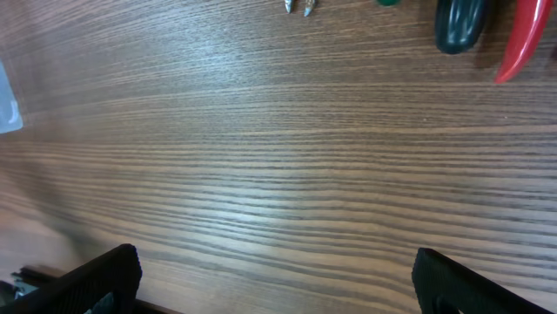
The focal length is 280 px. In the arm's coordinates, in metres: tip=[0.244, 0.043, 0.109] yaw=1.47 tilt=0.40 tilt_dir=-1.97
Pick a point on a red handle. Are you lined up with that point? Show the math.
Red handle: pixel (522, 39)
Spot straight below the gripper: (341, 155)
Offset right in the picture ~ 0.084 m
Offset up in the picture ~ 0.074 m
Picture right, in the arm's axes = (cos(yaw), sin(yaw)) = (cos(1.47), sin(1.47)) = (0.101, 0.995)
Picture up, in the arm's axes = (-sin(yaw), cos(yaw)) = (-0.995, 0.101)
Move = offset right * picture right + offset up * picture up = 0.084 * (0.101, 0.995) + 0.074 * (-0.995, 0.101) = (-0.065, 0.091) m
Goal = tip + move = (0.244, 0.043) + (-0.065, 0.091) = (0.179, 0.134) m
Distance to move = sqrt((-0.065)**2 + 0.091**2) = 0.112 m
Lined up (within 0.02 m)? 0.112 >= 0.02, so no
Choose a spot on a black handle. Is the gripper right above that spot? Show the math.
Black handle: pixel (459, 22)
Spot straight below the gripper: (341, 155)
Offset right in the picture ~ 0.056 m
Offset up in the picture ~ 0.082 m
Picture right, in the arm's axes = (cos(yaw), sin(yaw)) = (cos(1.47), sin(1.47)) = (0.101, 0.995)
Picture up, in the arm's axes = (-sin(yaw), cos(yaw)) = (-0.995, 0.101)
Move = offset right * picture right + offset up * picture up = 0.056 * (0.101, 0.995) + 0.082 * (-0.995, 0.101) = (-0.076, 0.064) m
Goal = tip + move = (0.244, 0.043) + (-0.076, 0.064) = (0.168, 0.107) m
Distance to move = sqrt((-0.076)**2 + 0.064**2) = 0.099 m
Lined up (within 0.02 m)? 0.099 >= 0.02, so no
